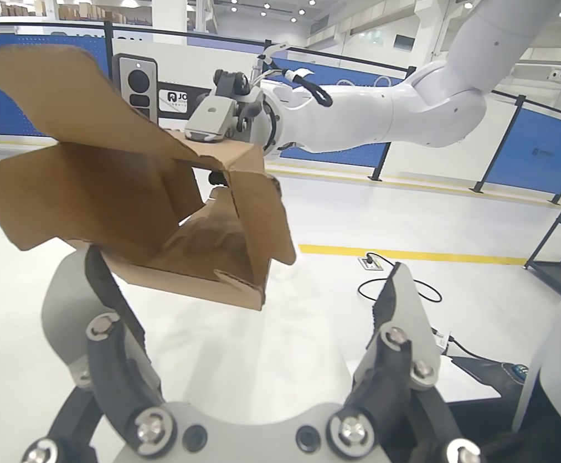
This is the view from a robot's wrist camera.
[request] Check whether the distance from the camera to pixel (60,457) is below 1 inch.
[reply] no
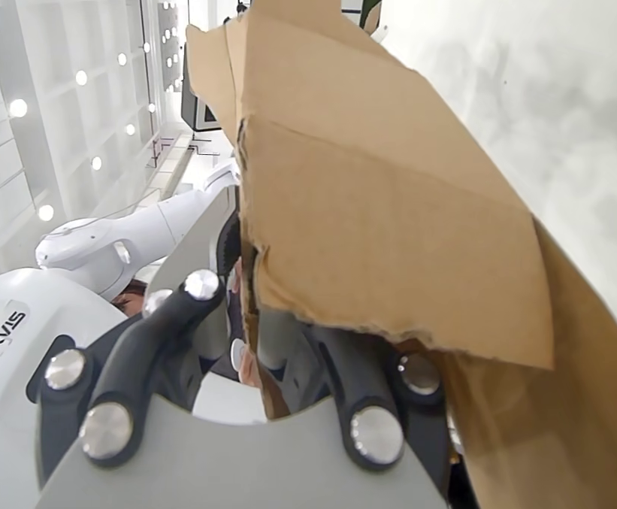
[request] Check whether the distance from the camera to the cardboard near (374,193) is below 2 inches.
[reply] no
